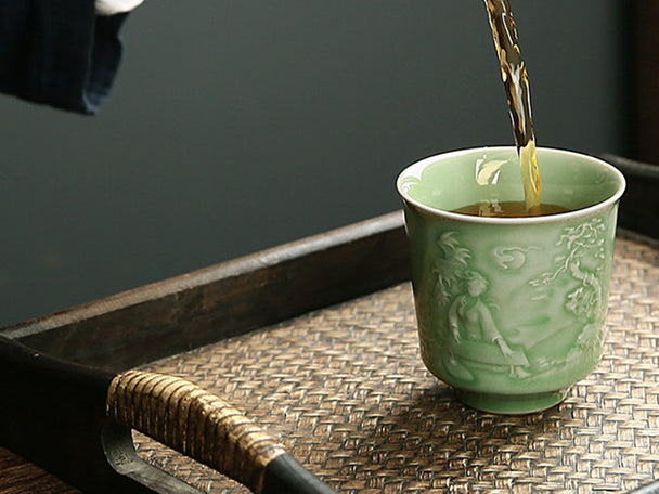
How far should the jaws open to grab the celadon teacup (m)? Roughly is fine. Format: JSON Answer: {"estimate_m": 0.09}
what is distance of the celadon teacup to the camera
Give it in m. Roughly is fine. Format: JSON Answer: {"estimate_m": 0.61}
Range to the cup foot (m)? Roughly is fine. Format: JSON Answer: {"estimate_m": 0.63}
